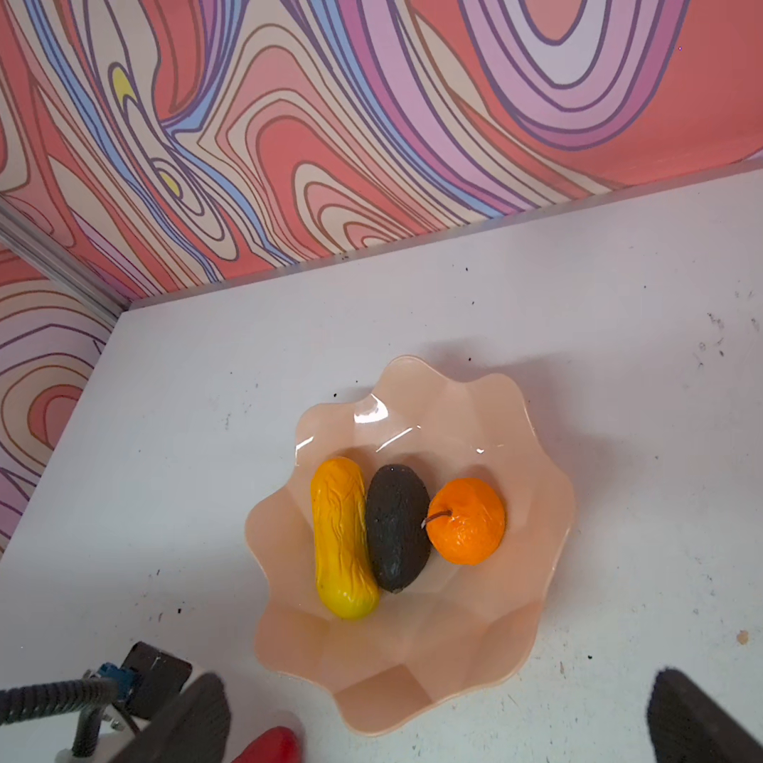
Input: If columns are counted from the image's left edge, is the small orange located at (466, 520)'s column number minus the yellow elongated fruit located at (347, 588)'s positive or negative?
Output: positive
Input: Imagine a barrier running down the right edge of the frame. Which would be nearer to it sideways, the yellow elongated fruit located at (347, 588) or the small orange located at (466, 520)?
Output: the small orange
